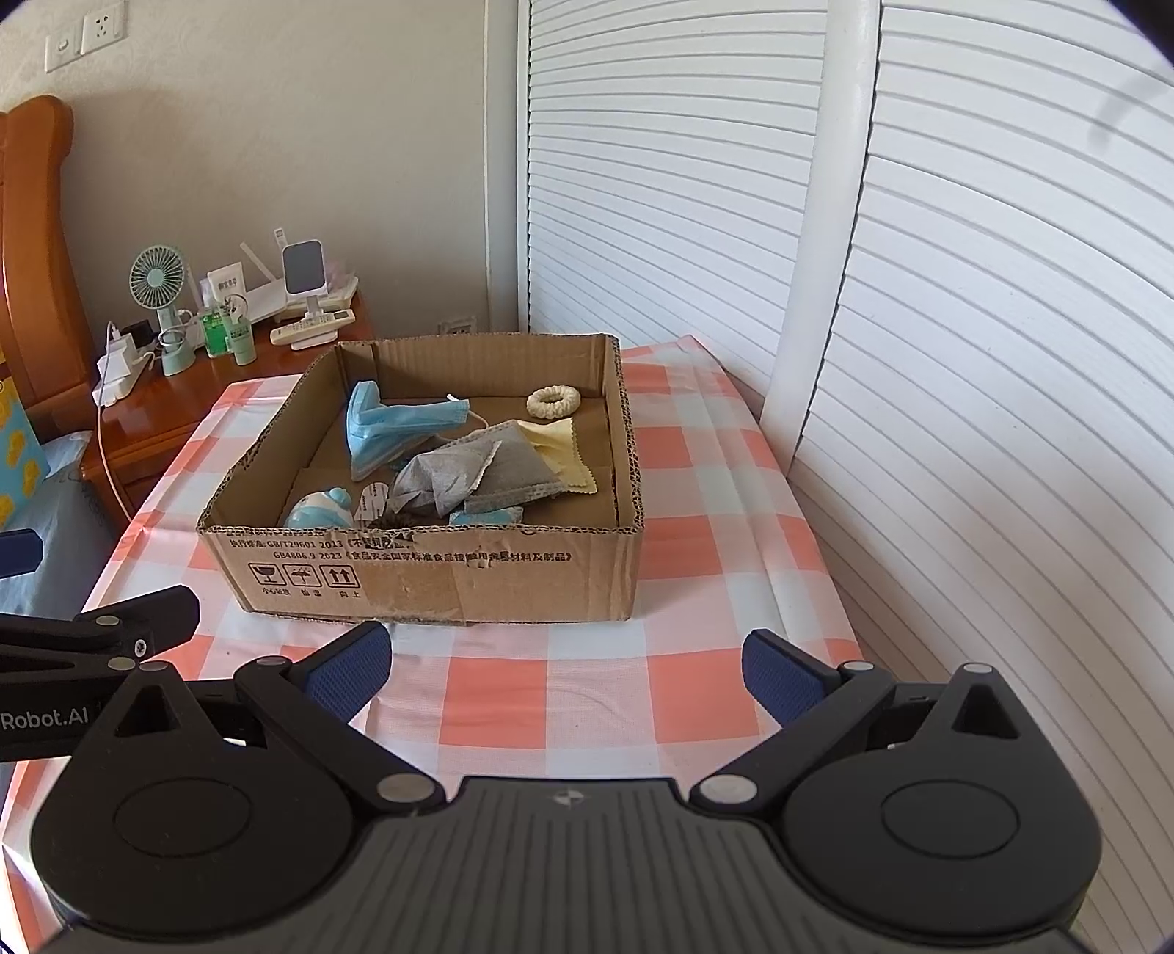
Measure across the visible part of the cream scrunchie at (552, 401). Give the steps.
Physical size ≈ 4.6 cm
Edges: (527, 410), (580, 396)
Size in the image = √((580 - 527)² + (410 - 396)²) = 55 px
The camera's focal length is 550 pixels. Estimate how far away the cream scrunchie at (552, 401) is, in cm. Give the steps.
Distance = focal length × physical size / size in the image = 550 × 4.6 / 55 = 46.0 cm
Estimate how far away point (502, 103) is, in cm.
81.7
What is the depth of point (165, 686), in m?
0.069
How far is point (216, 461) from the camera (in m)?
0.425
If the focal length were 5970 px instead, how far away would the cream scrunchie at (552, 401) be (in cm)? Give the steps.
Distance = focal length × physical size / size in the image = 5970 × 4.6 / 55 = 499.3 cm
